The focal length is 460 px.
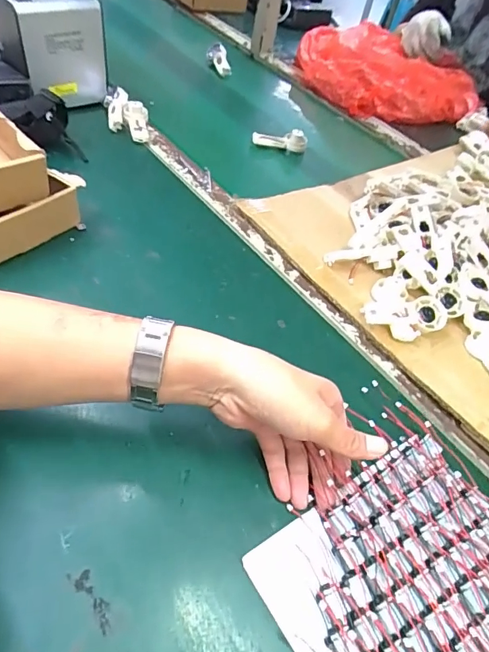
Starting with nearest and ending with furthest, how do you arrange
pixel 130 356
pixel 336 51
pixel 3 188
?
pixel 130 356 < pixel 3 188 < pixel 336 51

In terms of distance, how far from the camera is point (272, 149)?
2.650 ft

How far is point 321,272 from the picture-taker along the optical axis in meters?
0.566

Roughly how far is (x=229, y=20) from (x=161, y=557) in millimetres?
1419

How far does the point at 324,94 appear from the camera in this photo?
0.987 metres

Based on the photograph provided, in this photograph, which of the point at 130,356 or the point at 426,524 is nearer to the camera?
the point at 130,356

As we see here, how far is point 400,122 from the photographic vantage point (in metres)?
0.999

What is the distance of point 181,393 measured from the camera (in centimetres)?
32.8

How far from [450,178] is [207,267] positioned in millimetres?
472

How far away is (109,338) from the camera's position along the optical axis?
0.320 meters

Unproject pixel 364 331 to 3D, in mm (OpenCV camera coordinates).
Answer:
(134, 6, 514)

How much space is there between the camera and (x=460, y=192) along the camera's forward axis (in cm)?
69.3

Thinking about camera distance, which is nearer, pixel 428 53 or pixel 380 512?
pixel 380 512

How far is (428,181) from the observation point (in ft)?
2.445

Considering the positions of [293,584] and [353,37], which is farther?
[353,37]

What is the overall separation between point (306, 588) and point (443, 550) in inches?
4.60

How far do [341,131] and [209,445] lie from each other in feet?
2.538

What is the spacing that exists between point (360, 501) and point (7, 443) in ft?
0.982

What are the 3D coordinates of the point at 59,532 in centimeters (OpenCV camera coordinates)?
(-13.9, 15.6, 34.1)

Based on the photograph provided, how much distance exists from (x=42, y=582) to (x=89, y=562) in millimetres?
33

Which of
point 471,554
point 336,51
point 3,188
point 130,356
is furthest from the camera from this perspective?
point 336,51

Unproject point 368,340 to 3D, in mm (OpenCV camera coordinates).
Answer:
(139, 17, 511)

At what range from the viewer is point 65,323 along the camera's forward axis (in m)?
0.322
